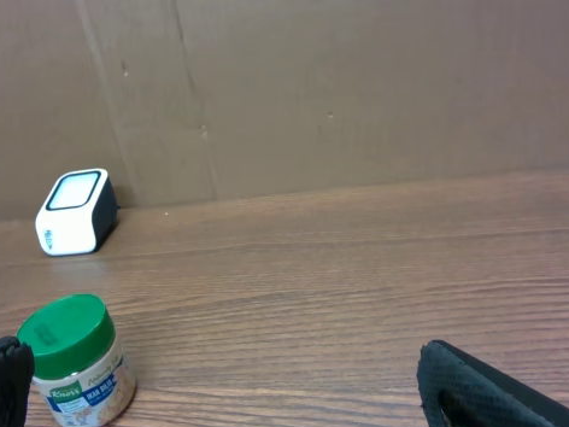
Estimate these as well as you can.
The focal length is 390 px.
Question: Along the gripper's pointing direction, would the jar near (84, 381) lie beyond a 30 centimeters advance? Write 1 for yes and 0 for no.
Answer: 0

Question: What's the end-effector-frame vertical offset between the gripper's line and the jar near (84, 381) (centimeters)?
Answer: Approximately 15.0 centimeters down.

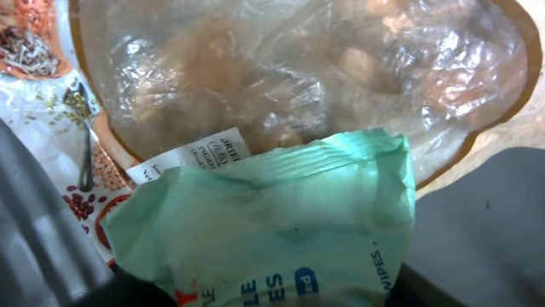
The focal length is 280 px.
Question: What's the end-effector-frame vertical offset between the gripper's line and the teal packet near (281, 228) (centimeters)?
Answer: Approximately 2.5 centimeters up.

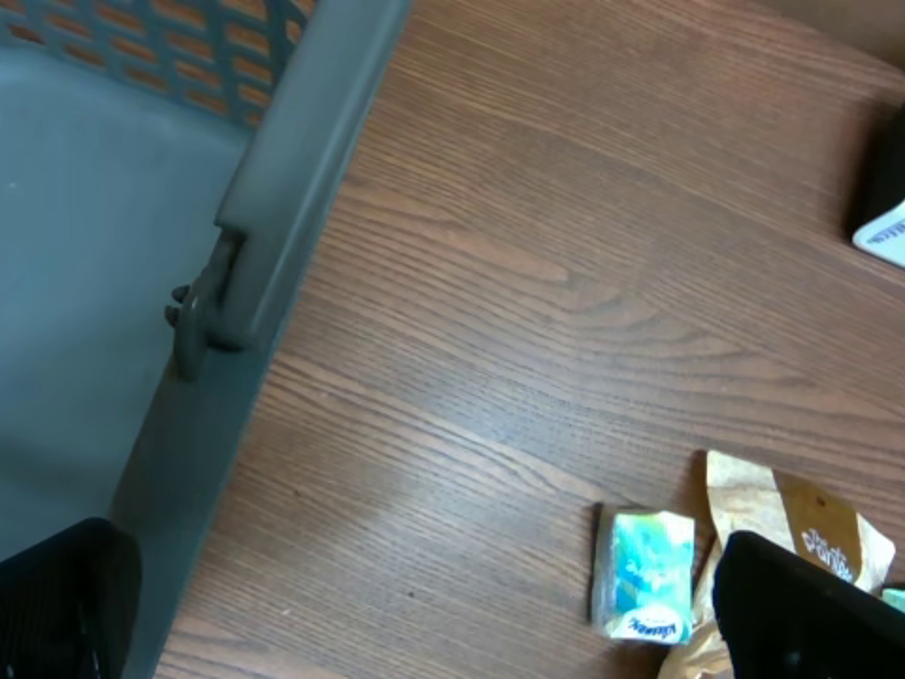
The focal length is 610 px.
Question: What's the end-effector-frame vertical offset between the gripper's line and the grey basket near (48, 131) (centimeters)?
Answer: Approximately 2.7 centimeters up.

